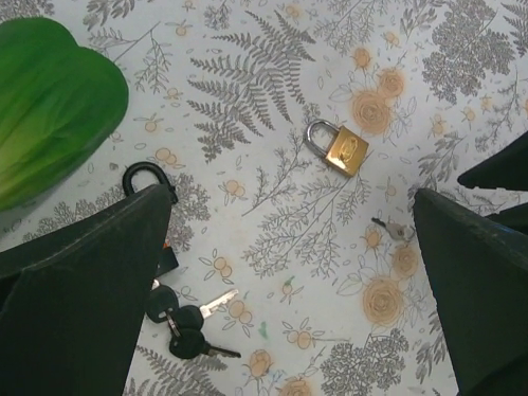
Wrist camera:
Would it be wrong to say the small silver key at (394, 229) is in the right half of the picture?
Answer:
no
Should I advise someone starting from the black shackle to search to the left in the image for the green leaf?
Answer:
yes
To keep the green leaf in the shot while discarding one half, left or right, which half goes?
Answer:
right
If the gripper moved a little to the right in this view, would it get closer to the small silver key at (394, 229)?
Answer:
yes
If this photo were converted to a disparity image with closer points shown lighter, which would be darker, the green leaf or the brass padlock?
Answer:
the brass padlock
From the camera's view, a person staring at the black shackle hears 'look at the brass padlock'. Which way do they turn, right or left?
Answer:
right
